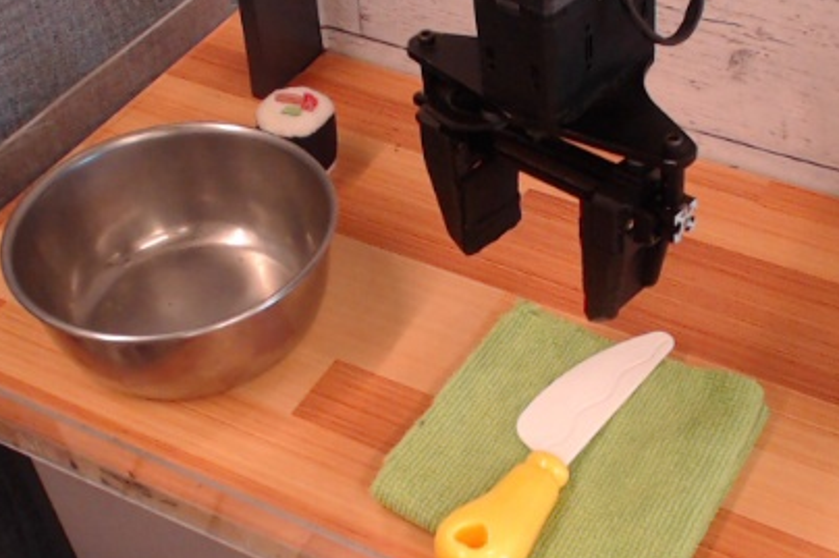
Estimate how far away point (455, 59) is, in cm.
37.0
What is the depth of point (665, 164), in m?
0.329
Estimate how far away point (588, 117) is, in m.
0.343
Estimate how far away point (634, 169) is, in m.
0.342
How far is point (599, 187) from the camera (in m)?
0.349
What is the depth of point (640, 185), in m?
0.341
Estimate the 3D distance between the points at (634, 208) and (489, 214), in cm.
7.6
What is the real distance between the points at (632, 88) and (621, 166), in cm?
2.5
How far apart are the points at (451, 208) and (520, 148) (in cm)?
3.8
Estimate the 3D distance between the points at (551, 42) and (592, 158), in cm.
4.3
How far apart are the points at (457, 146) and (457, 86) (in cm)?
1.8
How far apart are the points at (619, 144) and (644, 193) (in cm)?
1.7
